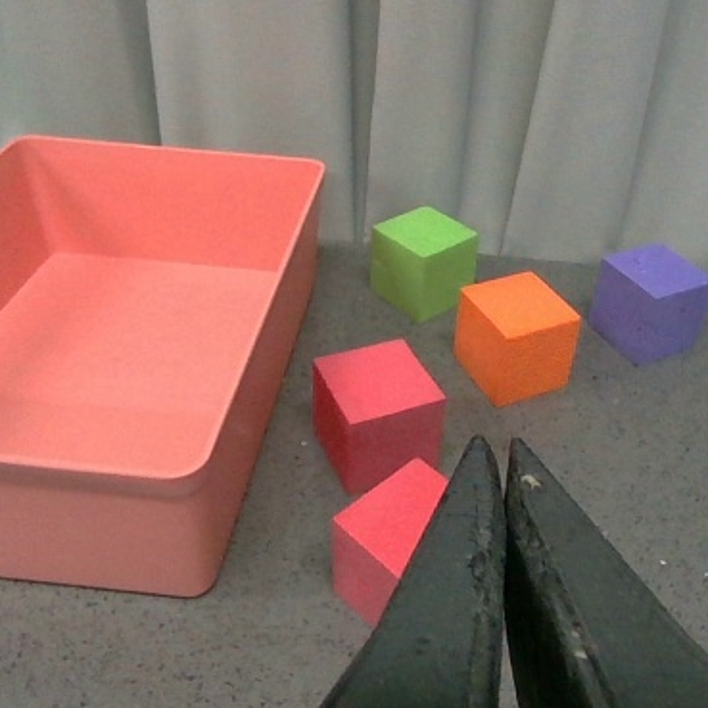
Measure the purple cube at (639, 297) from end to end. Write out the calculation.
True size ≈ 8.5 cm
Edge pixels: (599, 271), (695, 335)
Size in the image = √((695 - 599)² + (335 - 271)²) = 115 px
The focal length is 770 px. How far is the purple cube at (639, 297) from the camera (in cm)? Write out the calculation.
Distance from the camera = focal length × true size / size in the image = 770 × 8.5 / 115 = 56.9 cm
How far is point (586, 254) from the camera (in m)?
0.684
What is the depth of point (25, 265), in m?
0.599
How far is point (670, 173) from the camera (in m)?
0.639
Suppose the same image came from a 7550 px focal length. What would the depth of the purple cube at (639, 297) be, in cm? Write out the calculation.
Distance from the camera = focal length × true size / size in the image = 7550 × 8.5 / 115 = 558.0 cm
